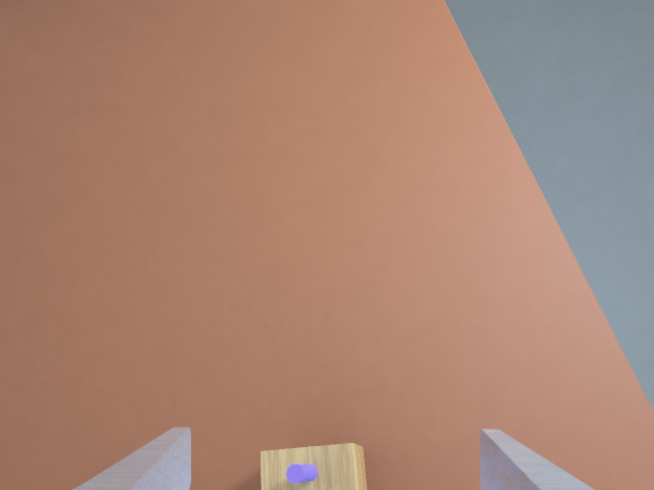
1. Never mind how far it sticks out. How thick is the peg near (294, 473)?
8 millimeters
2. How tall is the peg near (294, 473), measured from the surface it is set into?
41 millimeters
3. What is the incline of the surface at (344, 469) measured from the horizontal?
0°
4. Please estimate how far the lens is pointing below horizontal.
64°
